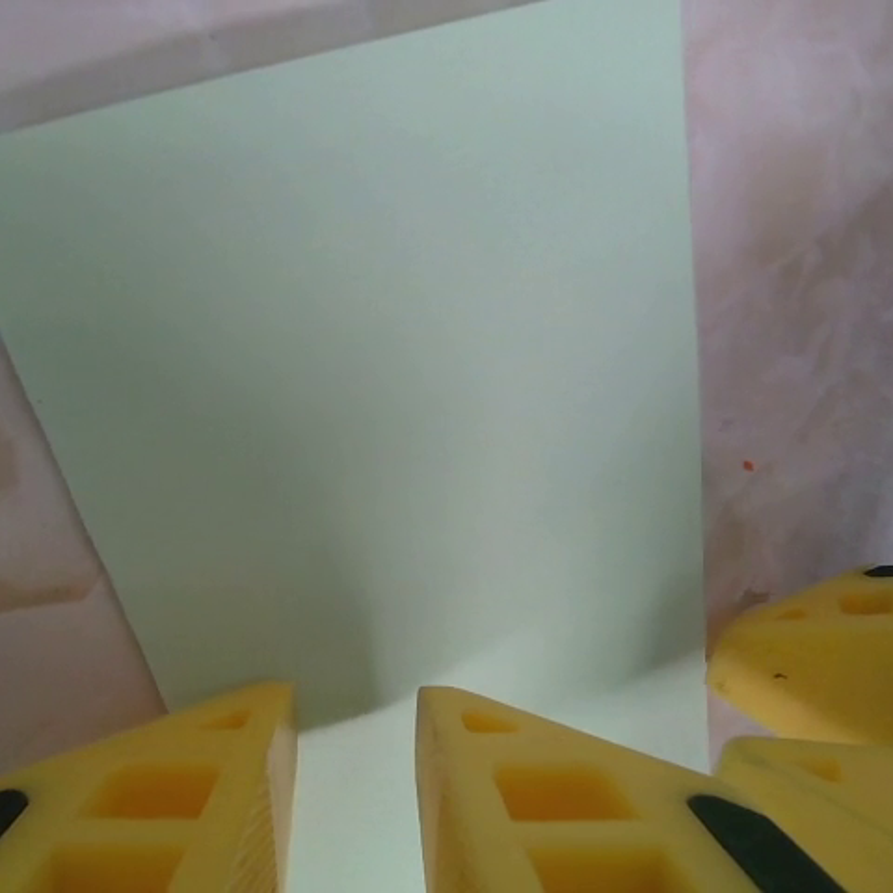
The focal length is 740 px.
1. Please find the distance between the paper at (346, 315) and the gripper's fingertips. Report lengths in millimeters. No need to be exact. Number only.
51
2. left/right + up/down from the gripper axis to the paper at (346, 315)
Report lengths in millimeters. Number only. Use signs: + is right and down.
[-2, -48]
